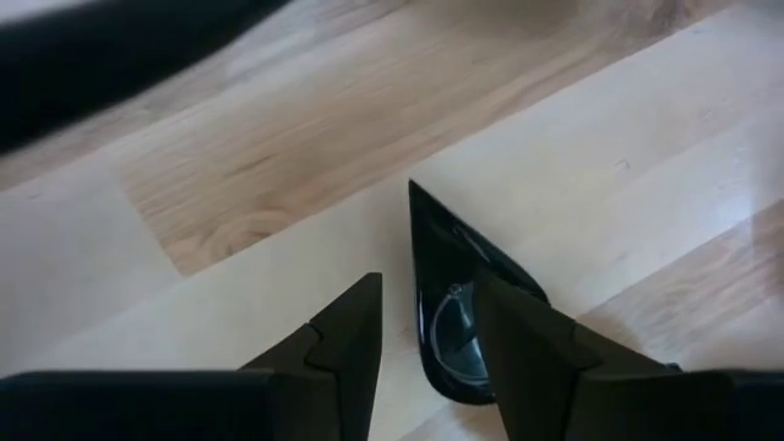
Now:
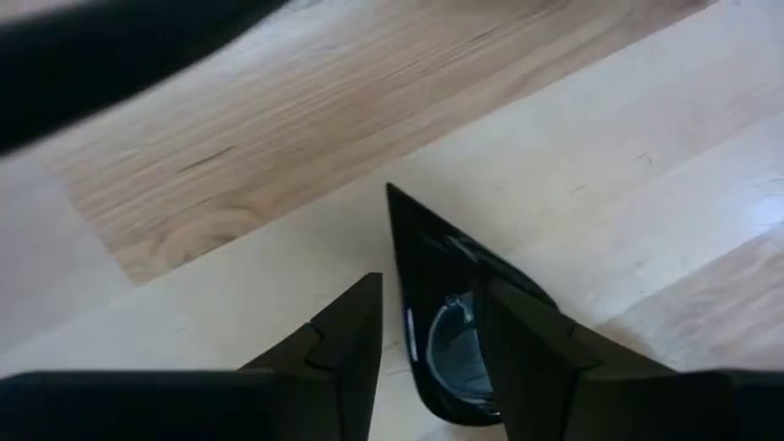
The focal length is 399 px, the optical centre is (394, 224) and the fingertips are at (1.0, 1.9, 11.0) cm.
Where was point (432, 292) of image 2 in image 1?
[439, 281]
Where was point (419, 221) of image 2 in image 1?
[434, 214]
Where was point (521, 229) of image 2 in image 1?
[517, 226]
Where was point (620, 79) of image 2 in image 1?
[600, 95]
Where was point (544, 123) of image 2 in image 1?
[536, 133]
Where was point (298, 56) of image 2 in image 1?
[326, 79]
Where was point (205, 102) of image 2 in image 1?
[247, 117]
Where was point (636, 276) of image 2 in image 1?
[618, 268]
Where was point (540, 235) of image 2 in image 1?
[533, 231]
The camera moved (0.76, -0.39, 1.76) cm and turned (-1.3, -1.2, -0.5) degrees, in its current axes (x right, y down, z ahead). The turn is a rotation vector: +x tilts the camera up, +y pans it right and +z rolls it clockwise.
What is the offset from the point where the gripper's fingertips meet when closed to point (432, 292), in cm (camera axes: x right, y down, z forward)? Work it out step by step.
Same point in image 1: (439, 281)
Lens distortion: small
Without the rotation = (439, 281) rotated by (1.3, 1.2, 0.5) degrees = (447, 272)
Parallax in y = 272 - 292 = -20 px
Pixels from centre = 272 - 224 = 48 px
Depth = (focal length × move down - pixels from centre × move ahead) / parallax = (399 × (-0.39) - 48 × 1.76) / (-20) = (-155.61 - 84.48) / (-20) = -240.09 / (-20) = 12.0 cm
Right of the camera = (x - centre x) × depth / focal length = (432 - 394) × 12.0 / 399 = 1.1 cm
Down from the camera = (y - centre y) × depth / focal length = (292 - 224) × 12.0 / 399 = 2.0 cm
From the fingertips = (right, down, depth) - fingertips = (1.1, 2.0, 12.0) - (1.0, 1.9, 11.0) = (0.1, 0.1, 1.0) cm
Between the fingers? maybe
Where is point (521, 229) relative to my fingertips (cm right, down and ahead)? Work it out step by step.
Same point in image 1: (517, 226)
Lens distortion: small
Without the rotation = (517, 226) rotated by (1.3, 1.2, 0.5) degrees = (526, 218)
Parallax in y = 218 - 229 = -11 px
Pixels from centre = 218 - 224 = -6 px
Depth = (focal length × move down - pixels from centre × move ahead) / parallax = (399 × (-0.39) - (-6) × 1.76) / (-11) = (-155.61 - (-10.56)) / (-11) = -145.05 / (-11) = 13.2 cm
Right of the camera = (x - centre x) × depth / focal length = (521 - 394) × 13.2 / 399 = 4.2 cm
Down from the camera = (y - centre y) × depth / focal length = (229 - 224) × 13.2 / 399 = 0.2 cm
From the fingertips = (right, down, depth) - fingertips = (4.2, 0.2, 13.2) - (1.0, 1.9, 11.0) = (3.2, -1.7, 2.2) cm
Between the fingers? no
